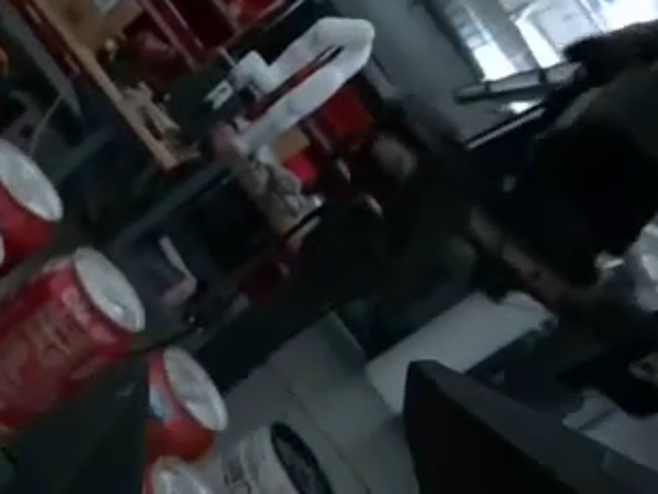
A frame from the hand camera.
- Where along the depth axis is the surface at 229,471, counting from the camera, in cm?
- 32.7cm
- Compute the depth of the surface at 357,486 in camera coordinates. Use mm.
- 4503mm
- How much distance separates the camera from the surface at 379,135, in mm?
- 349mm
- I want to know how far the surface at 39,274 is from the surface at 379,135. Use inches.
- 7.3in
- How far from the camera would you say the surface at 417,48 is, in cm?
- 452.2cm
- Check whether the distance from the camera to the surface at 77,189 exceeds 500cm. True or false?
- False
